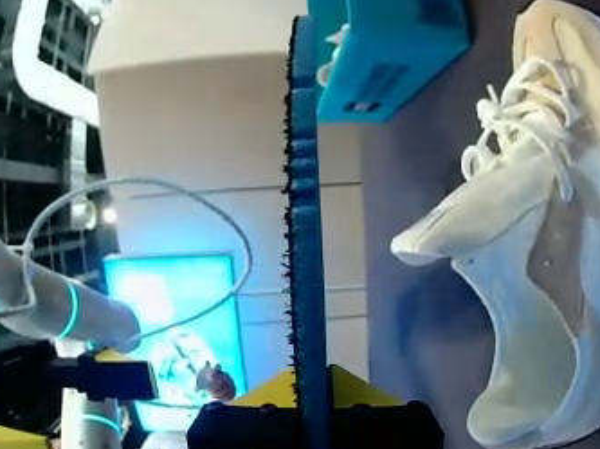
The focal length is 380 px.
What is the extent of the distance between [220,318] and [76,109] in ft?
20.372

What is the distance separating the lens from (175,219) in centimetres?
194.8

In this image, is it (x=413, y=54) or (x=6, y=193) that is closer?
(x=413, y=54)

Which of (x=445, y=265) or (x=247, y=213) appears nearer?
(x=445, y=265)

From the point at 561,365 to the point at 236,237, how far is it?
1.857 metres

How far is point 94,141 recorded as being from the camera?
22.301 ft

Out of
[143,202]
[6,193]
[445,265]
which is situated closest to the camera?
[445,265]

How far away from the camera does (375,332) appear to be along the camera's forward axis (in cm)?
87.4

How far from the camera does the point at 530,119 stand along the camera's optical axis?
17.2 centimetres

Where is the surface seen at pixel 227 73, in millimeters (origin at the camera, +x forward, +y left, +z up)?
(1652, 340, 704)

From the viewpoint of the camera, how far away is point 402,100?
22.26 inches

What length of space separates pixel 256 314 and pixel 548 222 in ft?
6.157

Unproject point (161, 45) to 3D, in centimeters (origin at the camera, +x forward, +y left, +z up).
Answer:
(158.7, 66.9, 84.9)

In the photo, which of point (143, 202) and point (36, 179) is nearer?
point (143, 202)

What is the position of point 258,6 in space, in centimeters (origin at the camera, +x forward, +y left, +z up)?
(168.9, 21.9, 110.1)

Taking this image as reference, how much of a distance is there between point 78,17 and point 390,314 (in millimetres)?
7628

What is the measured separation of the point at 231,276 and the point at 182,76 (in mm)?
967

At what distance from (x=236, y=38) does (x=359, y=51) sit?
1.450m

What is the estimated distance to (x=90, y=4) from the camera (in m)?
5.342

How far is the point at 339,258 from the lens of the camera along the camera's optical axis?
6.490 feet

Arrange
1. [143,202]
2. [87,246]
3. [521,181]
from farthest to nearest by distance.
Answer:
[87,246] → [143,202] → [521,181]

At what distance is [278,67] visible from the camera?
167.0 centimetres

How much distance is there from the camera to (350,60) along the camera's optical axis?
42.0 centimetres
